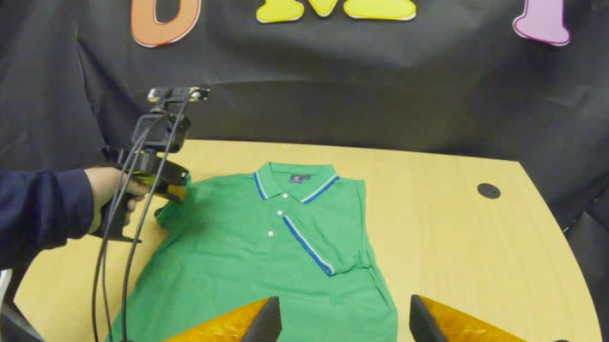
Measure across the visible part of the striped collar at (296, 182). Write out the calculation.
Real size: about 16.2 cm
Edges: (254, 181), (330, 184)
Size in pixels = sqrt((330 - 254)^2 + (184 - 181)^2) = 76 px
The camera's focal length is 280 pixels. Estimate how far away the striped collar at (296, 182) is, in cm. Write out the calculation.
Depth = focal length * real size / size in pixels = 280 * 16.2 / 76 = 59.7 cm
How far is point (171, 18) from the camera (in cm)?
49.3
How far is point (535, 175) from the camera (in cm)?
65.7
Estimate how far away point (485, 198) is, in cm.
52.5
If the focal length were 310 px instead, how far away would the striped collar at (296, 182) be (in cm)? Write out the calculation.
Depth = focal length * real size / size in pixels = 310 * 16.2 / 76 = 66.1 cm
